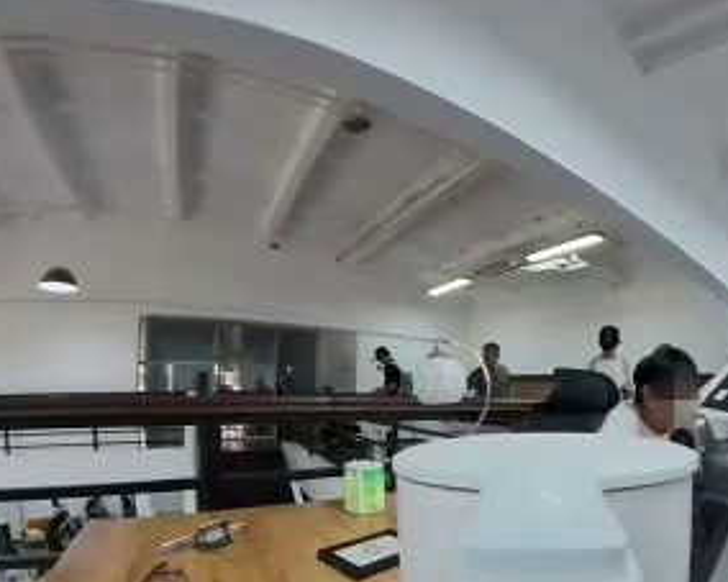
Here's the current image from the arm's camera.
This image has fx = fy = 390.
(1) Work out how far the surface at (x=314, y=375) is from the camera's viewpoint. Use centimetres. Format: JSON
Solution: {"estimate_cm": 664}
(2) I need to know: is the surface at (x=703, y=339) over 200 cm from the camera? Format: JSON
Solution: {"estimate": true}
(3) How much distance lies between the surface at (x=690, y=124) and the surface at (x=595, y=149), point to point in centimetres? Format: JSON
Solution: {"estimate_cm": 161}
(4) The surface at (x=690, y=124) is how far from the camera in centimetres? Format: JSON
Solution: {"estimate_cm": 251}
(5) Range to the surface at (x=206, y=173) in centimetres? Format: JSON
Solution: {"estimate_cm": 523}
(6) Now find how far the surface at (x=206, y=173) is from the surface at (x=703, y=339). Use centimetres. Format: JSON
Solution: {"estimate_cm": 641}
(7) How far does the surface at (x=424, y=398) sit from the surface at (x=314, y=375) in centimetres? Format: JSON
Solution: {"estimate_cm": 591}
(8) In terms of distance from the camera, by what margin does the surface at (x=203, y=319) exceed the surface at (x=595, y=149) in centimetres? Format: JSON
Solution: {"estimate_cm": 430}
